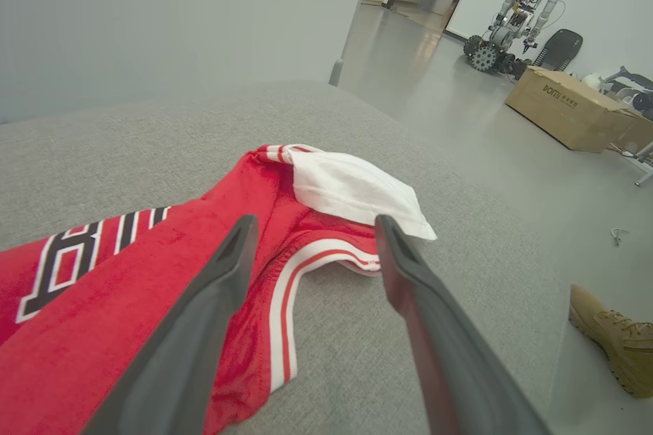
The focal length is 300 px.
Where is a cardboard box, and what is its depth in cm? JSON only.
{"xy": [574, 108], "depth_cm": 169.2}
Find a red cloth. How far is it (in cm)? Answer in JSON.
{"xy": [121, 272], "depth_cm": 14.2}
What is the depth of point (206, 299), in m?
0.071
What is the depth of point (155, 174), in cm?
23.7
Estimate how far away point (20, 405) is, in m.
0.103
